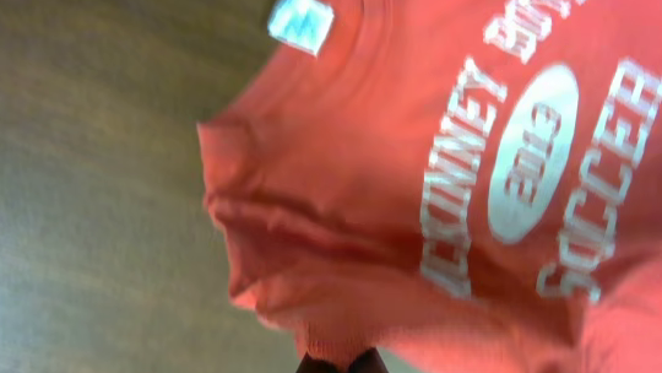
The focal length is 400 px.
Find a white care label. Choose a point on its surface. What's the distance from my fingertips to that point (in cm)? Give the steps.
Where the fingertips would meet: at (342, 349), depth ≈ 9.5 cm
White care label: at (300, 19), depth ≈ 27.6 cm
Forward = object depth - fingertip depth = 27.6 - 9.5 = 18.1 cm
Right of the fingertips ≈ -3.1 cm
Down from the fingertips ≈ -16.5 cm
Distance = √(forward² + right² + down²) = √(18.1² + (-3.1)² + (-16.5)²) = 24.7 cm
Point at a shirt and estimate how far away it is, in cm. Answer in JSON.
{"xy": [472, 169], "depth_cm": 30.4}
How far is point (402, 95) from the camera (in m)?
0.293
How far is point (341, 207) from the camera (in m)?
0.283
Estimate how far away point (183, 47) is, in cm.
26.5
